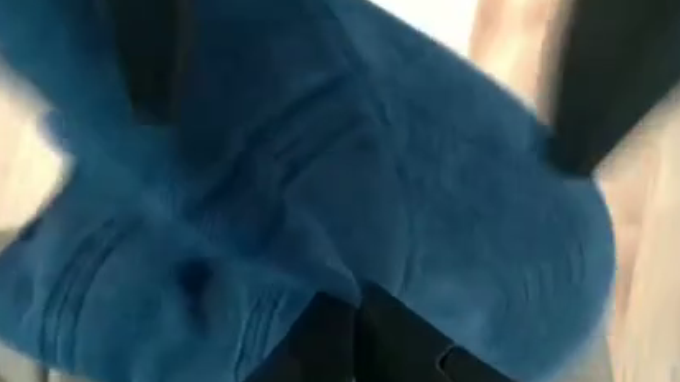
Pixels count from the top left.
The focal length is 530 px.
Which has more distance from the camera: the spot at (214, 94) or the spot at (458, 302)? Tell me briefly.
The spot at (458, 302) lies farther out.
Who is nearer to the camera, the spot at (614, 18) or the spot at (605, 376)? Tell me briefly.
The spot at (614, 18) is the nearer one.
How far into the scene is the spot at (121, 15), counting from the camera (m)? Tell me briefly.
Depth: 0.057 m.
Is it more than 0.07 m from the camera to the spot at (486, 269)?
yes
